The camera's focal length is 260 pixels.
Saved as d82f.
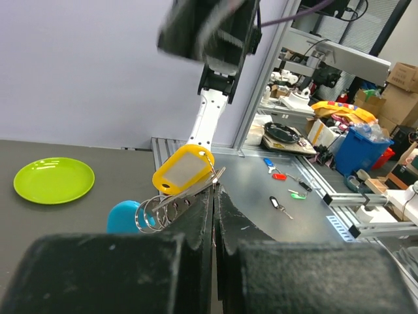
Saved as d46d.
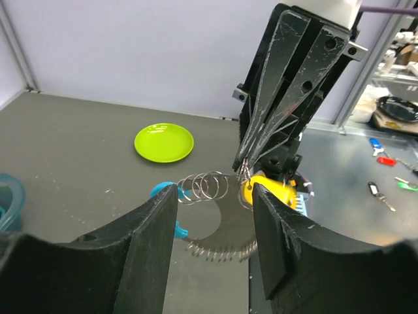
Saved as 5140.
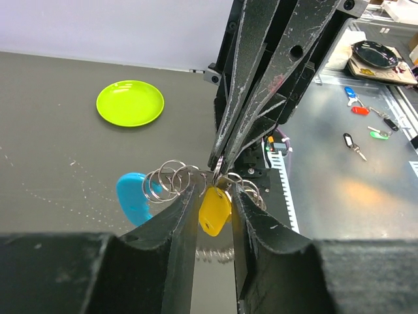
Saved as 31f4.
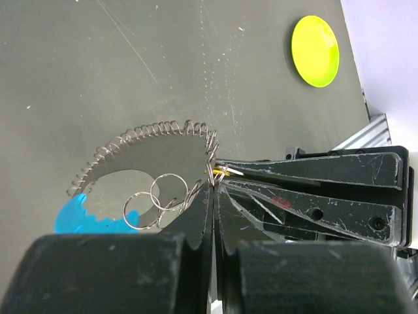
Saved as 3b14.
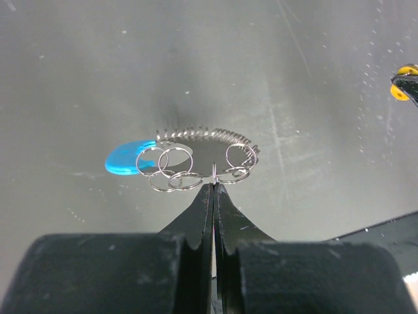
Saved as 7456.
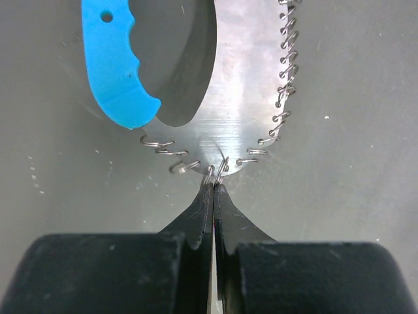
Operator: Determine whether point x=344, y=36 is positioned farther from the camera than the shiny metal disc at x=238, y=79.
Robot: yes
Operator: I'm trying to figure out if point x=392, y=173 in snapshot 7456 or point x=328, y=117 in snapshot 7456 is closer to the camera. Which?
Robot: point x=328, y=117 in snapshot 7456
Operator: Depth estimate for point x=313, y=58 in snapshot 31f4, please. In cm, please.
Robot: about 56.0cm
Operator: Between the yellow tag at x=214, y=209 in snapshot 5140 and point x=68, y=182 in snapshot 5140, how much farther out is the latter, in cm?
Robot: about 30.1cm
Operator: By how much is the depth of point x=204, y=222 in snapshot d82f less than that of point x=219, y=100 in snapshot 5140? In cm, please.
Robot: 11.5cm
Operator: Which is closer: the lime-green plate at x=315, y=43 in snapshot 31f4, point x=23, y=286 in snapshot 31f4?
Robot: point x=23, y=286 in snapshot 31f4
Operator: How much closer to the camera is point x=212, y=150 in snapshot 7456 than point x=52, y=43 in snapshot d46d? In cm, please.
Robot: 55.8cm
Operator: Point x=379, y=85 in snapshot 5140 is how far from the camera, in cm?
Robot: about 81.7cm
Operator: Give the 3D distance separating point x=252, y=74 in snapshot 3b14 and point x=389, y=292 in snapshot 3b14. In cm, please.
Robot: about 34.5cm
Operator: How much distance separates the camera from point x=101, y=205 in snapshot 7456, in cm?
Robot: about 19.3cm
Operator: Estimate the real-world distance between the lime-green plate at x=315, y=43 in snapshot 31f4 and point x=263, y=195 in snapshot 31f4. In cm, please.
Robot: about 52.5cm
